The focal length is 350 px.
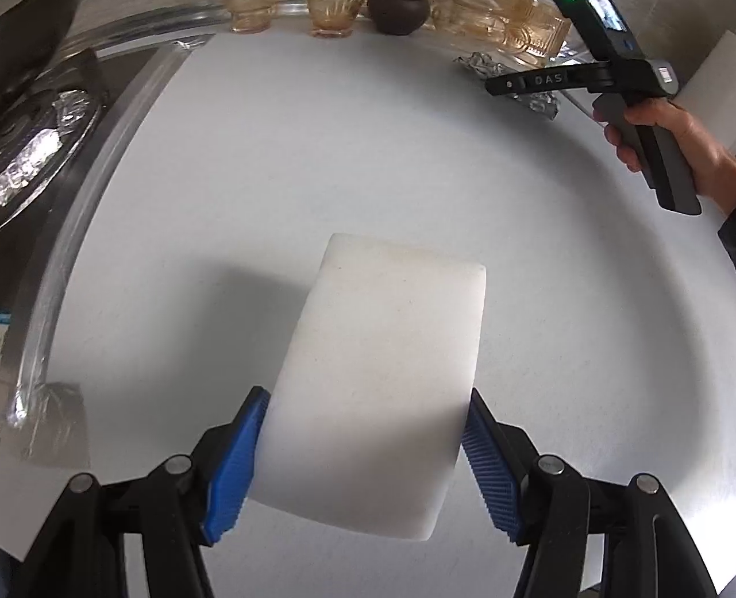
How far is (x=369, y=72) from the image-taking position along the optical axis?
0.29 m

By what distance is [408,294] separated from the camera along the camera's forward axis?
11.9 centimetres

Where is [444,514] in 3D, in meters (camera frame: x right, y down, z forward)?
(0.038, 0.104, 0.146)

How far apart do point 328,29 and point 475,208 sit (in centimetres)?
27.8

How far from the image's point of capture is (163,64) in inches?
10.44

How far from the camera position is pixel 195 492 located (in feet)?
0.21

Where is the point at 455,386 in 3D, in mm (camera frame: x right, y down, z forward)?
(27, 27, 104)

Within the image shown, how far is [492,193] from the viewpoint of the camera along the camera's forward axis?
0.770 ft

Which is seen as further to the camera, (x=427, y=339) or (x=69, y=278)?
(x=69, y=278)

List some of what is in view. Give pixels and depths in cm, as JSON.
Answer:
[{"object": "white foam block", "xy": [381, 374], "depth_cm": 10.5}, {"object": "white counter", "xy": [254, 179], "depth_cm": 21.5}]

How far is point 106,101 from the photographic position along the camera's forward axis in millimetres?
234

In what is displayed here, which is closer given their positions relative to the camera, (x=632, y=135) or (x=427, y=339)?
(x=427, y=339)

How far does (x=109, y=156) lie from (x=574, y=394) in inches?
14.68

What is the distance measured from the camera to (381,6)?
0.980 ft

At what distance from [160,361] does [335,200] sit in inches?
5.49

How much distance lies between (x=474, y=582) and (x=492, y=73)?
1.413 ft

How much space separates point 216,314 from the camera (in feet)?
0.57

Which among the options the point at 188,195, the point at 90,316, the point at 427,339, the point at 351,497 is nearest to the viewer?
the point at 351,497
